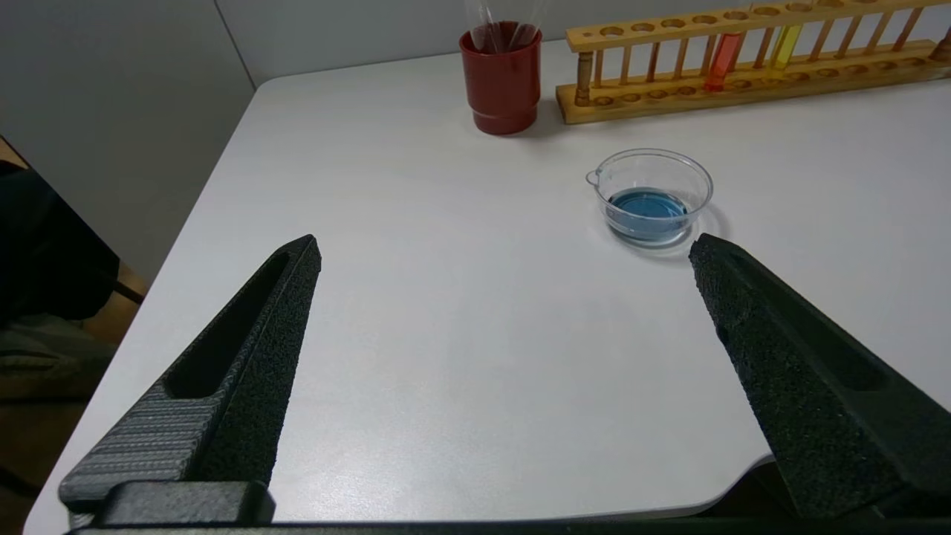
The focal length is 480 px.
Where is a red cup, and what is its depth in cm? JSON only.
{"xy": [503, 86], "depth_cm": 46.7}
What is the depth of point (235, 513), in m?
0.059
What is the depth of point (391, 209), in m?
0.439
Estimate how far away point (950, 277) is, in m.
0.323
